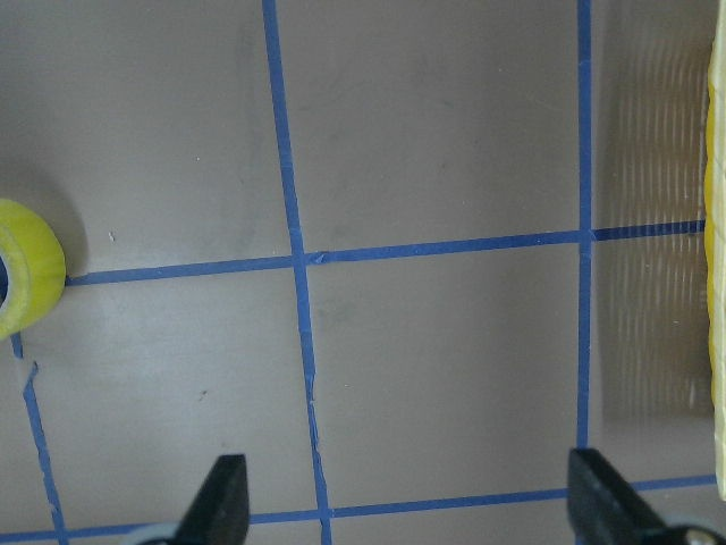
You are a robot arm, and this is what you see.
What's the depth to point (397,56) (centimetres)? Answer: 40.2 centimetres.
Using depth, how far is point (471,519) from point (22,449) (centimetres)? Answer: 41.1 centimetres.
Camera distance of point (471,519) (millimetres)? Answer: 490 millimetres.
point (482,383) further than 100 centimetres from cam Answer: No.
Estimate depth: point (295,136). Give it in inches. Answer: 16.3 inches.
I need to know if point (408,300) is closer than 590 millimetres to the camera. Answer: Yes.
